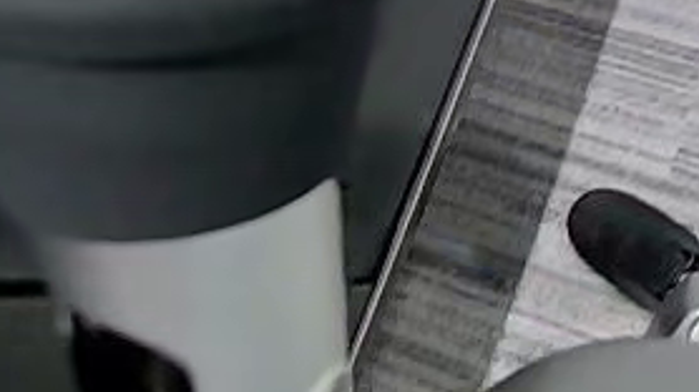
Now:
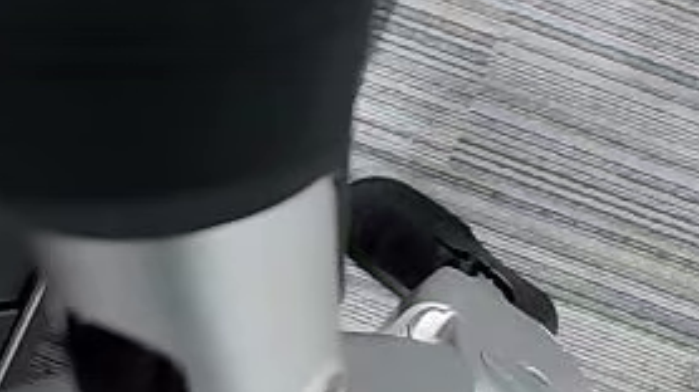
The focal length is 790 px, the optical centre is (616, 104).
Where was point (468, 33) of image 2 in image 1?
[678, 50]
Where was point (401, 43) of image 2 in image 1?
[616, 64]
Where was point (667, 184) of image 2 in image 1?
out of view
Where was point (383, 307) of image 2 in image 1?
[618, 316]
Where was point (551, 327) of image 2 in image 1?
out of view
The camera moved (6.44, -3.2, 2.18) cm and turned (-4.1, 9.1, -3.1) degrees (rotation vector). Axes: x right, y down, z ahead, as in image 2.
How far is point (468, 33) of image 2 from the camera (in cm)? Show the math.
Same point in image 1: (678, 50)
Lens distortion: small
With the camera's turn undone = (678, 50) rotated by (4.1, -9.1, 3.1) degrees = (557, -7)
Parallax in x = 557 − 468 = 89 px
Pixels from centre = 557 − 616 = -59 px
Depth = (focal length × move right − pixels from centre × move ahead) ÷ parallax = (790 × 6.44 − (-59) × 2.18) ÷ 89 = (5087.6 − (-128.62)) ÷ 89 = 5216.22 ÷ 89 = 58.6 cm
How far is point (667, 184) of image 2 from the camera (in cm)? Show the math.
Same point in image 1: out of view, so can't triangulate
Estimated depth ≈ 57.0 cm
